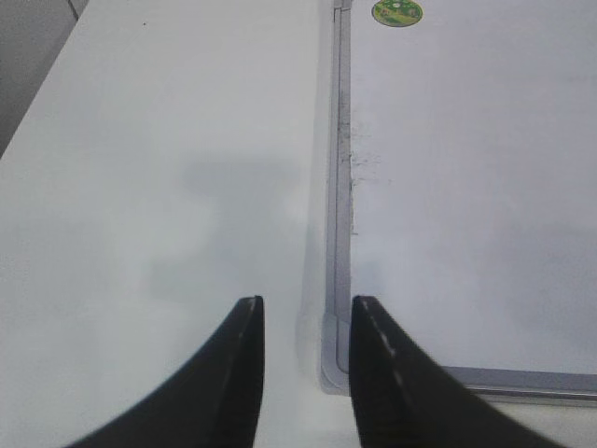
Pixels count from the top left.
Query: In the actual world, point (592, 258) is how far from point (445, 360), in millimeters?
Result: Approx. 141 mm.
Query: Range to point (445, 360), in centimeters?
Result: Approx. 30.2 cm.
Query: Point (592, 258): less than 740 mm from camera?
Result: Yes.
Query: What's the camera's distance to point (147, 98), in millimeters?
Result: Approx. 460 mm.
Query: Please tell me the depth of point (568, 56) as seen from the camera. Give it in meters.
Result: Approx. 0.465 m.
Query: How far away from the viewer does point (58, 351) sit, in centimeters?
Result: Approx. 31.6 cm.
